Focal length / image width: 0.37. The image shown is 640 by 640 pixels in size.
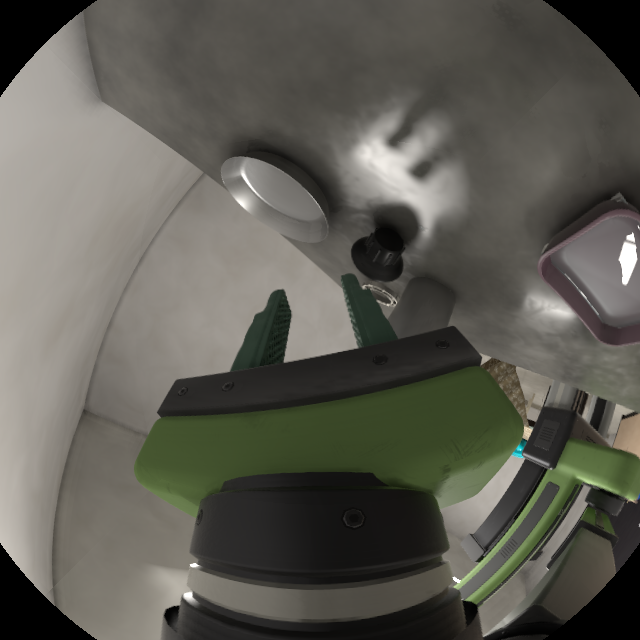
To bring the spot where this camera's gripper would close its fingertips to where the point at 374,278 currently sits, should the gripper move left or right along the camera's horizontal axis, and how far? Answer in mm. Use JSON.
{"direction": "right", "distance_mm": 51}

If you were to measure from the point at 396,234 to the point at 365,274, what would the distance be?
0.151 ft

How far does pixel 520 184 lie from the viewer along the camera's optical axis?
7.8 cm

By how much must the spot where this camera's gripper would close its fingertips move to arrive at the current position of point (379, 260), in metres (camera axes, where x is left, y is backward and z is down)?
(-0.054, -0.007, -0.031)

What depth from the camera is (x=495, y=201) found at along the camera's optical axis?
0.328 feet

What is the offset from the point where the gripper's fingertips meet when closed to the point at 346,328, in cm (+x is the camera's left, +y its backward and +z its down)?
(-35.0, -287.8, 13.1)

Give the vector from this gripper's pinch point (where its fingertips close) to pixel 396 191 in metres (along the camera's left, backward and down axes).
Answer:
(-0.059, 0.037, -0.074)

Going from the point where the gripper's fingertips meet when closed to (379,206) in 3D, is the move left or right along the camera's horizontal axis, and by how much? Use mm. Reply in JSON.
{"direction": "right", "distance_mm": 53}

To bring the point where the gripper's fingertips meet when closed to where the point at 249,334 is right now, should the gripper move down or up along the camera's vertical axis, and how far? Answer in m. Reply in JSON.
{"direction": "down", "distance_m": 0.027}

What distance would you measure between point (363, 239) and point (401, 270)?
46 millimetres

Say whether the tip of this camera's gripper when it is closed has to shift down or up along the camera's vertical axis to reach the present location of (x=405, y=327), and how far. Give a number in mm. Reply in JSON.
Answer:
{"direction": "down", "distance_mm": 27}

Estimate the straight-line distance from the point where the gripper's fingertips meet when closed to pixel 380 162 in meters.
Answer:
0.11

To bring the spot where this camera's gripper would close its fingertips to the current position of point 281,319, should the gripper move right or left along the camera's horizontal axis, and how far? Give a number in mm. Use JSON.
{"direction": "left", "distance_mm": 22}

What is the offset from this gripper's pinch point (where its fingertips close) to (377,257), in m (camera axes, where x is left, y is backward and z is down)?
(-0.052, -0.006, -0.034)

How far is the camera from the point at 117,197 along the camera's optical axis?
0.44 meters

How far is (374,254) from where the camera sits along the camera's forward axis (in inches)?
7.50

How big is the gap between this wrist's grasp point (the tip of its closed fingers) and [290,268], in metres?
2.29

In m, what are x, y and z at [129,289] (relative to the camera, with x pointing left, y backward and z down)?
(1.615, -1.525, -0.259)

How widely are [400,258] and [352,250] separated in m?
0.05

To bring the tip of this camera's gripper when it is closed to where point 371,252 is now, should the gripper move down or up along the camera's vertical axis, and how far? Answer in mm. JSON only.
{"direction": "up", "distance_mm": 38}
